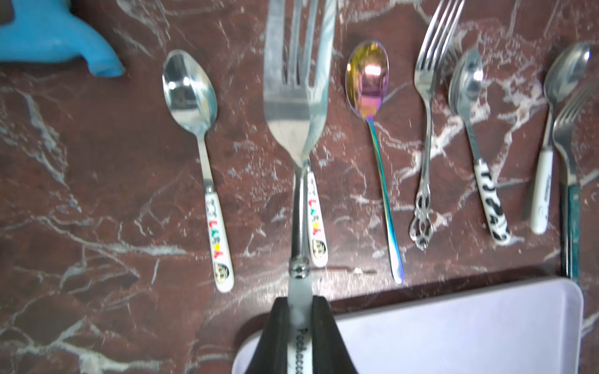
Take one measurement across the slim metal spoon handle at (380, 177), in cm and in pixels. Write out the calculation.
True size ~ 15.8 cm
Endpoints: (370, 119), (400, 283)
Size in the image = sqrt((400 - 370)**2 + (283 - 119)**2) = 167 px
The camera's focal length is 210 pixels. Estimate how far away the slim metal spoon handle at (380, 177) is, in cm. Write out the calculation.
Depth = focal length * true size / size in the image = 210 * 15.8 / 167 = 19.9 cm
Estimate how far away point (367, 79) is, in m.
0.172
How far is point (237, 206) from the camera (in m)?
0.188
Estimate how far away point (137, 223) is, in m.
0.178
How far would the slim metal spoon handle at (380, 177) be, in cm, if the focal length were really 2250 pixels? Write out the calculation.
Depth = focal length * true size / size in the image = 2250 * 15.8 / 167 = 212.9 cm
